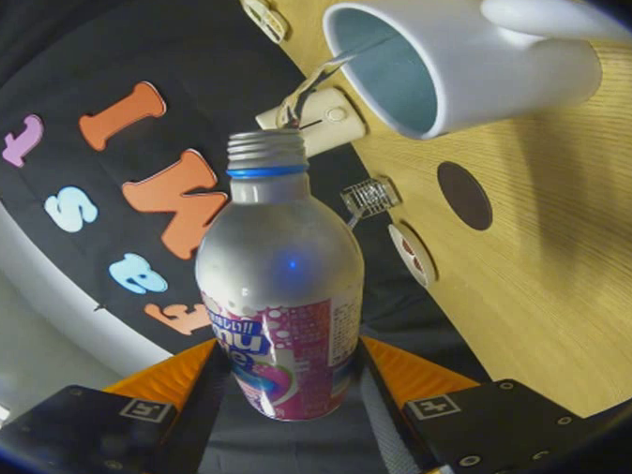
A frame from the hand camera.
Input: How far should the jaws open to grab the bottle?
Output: 62 millimetres
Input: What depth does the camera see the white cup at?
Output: 61 millimetres
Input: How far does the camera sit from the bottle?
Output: 97 millimetres
